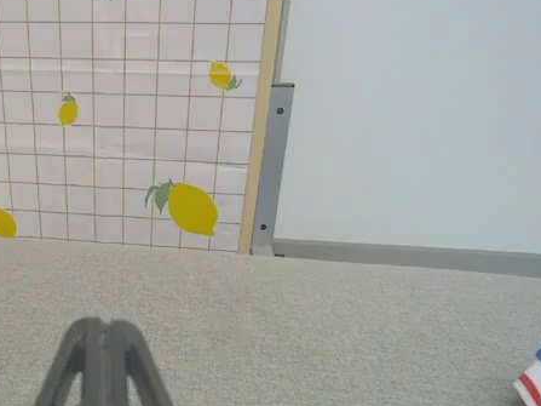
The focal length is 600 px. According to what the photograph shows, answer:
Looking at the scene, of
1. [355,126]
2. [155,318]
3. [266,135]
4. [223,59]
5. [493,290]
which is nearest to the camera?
[155,318]

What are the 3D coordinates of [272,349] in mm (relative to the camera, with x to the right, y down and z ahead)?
(3, 86, 365)

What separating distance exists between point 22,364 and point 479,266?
3.466ft

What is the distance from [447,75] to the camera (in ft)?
3.669

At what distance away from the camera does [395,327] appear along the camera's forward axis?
416 millimetres

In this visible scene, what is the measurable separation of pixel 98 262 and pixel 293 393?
0.192m

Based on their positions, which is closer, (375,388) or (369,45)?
(375,388)

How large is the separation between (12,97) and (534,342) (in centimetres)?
77.3

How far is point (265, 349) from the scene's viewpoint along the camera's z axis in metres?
0.364

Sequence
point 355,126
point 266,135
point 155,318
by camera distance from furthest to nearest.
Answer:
point 355,126, point 266,135, point 155,318

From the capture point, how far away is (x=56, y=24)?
87.2 centimetres

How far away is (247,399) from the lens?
0.318m

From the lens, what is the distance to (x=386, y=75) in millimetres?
1110

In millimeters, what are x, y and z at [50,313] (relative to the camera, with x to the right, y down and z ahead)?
(-137, 70, 365)

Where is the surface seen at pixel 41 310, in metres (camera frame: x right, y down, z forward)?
(-0.142, 0.068, 0.364)

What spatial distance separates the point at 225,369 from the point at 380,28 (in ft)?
2.775

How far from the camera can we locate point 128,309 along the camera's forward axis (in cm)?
38.4

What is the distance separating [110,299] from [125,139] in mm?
585

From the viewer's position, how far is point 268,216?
1.082 metres

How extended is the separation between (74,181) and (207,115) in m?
0.237

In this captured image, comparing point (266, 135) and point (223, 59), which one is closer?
point (223, 59)

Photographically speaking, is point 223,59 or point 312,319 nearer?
point 312,319

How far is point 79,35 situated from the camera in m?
0.882
